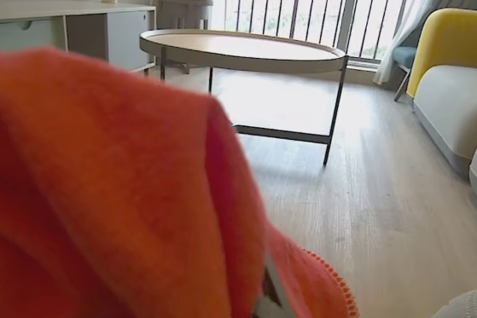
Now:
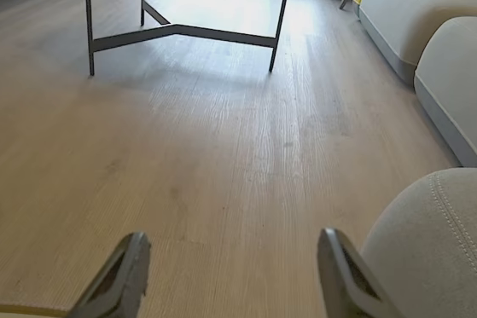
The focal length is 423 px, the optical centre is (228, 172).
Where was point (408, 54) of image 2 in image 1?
[462, 148]
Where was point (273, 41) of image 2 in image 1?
[327, 138]
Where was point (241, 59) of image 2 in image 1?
[297, 153]
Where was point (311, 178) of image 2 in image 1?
[363, 278]
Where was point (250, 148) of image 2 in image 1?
[303, 246]
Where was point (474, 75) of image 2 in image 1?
out of view
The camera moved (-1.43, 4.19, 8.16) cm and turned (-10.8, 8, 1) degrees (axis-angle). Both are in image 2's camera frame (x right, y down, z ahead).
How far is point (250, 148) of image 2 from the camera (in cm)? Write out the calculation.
Same point in image 1: (303, 246)
Lens distortion: small
Corrected for the turn = (303, 246) rotated by (10.8, -8, -1) degrees = (243, 164)
Shift in y = 164 - 148 = 16 px
Pixels from centre = 164 - 172 = -8 px
Depth = (focal length * move down - pixels from centre * move ahead) / shift = (423 * 4.19 - (-8) * 8.16) / 16 = (1772.37 - (-65.28)) / 16 = 1837.65 / 16 = 114.9 cm
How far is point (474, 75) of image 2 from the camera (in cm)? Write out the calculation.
Same point in image 1: out of view, so can't triangulate
Depth ≈ 116.4 cm
